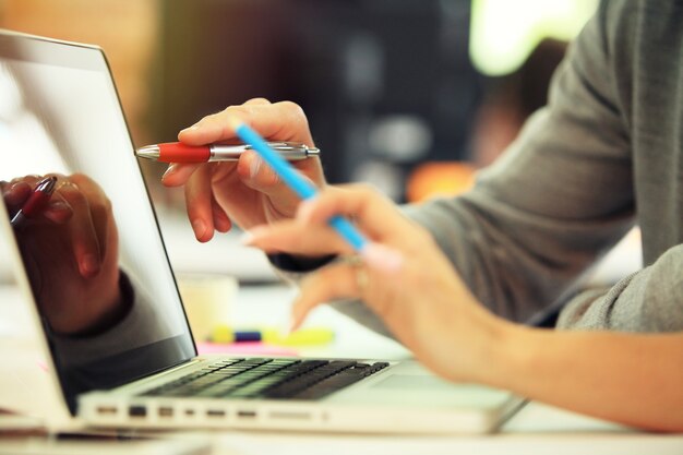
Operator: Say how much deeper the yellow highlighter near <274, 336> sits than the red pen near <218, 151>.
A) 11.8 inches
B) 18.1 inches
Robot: A)
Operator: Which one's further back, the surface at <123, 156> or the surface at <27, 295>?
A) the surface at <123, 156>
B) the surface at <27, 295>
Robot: A)
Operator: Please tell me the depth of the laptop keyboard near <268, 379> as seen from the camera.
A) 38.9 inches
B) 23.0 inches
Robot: A)
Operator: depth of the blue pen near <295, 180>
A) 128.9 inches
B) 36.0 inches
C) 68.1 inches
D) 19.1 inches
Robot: B)
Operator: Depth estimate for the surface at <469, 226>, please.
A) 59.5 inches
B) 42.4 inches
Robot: A)
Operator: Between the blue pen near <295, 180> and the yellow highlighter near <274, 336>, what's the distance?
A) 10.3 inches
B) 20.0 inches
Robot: B)
